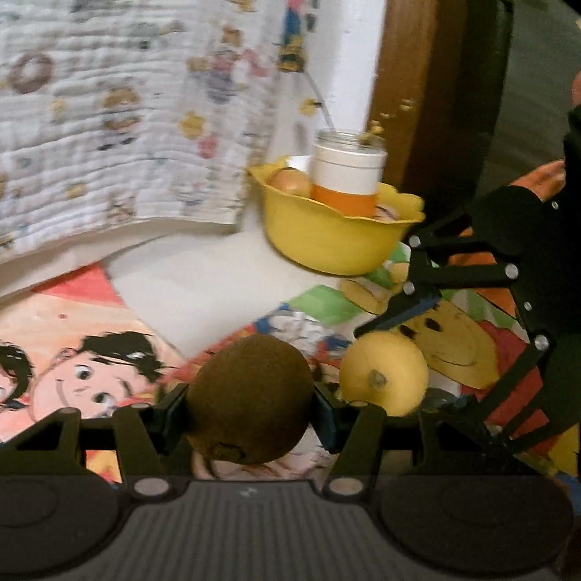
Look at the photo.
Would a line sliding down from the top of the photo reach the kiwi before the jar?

no

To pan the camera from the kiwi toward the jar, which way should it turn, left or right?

right

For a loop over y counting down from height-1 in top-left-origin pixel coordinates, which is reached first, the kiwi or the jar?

the kiwi

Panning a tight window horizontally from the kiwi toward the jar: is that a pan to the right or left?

right

